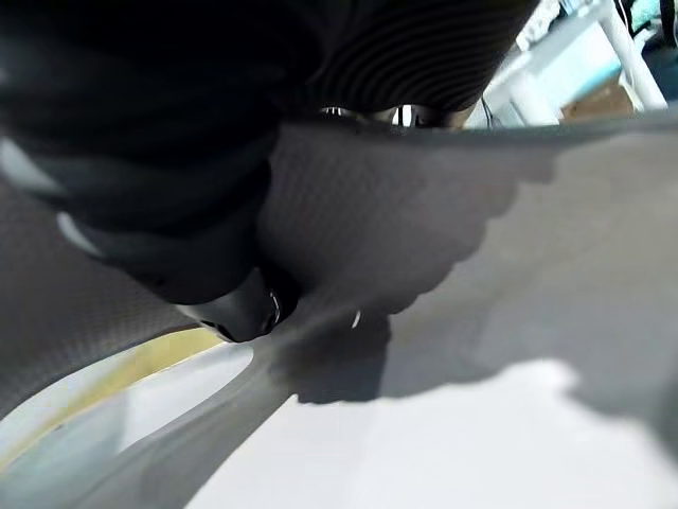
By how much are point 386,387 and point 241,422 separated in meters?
0.05

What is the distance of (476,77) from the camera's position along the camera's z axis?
0.250ft

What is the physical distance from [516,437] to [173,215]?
0.242 feet

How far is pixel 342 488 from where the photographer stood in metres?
0.07

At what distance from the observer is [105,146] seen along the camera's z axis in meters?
0.05

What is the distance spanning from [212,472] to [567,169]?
4.92 inches

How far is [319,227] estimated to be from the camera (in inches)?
3.19

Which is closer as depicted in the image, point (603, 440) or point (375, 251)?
point (603, 440)

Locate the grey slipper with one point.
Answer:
[444,276]

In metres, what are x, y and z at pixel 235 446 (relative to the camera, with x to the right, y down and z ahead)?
(-0.025, 0.050, 0.096)

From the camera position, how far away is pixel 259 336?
0.11m

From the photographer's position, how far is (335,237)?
0.08 m

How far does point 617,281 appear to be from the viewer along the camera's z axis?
0.08 m

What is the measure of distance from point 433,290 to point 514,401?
1.30 inches

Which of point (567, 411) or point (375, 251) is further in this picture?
point (375, 251)

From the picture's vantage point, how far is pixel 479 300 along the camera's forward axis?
8.7 cm

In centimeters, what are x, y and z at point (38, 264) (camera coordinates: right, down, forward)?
(-7.0, -0.2, 8.2)
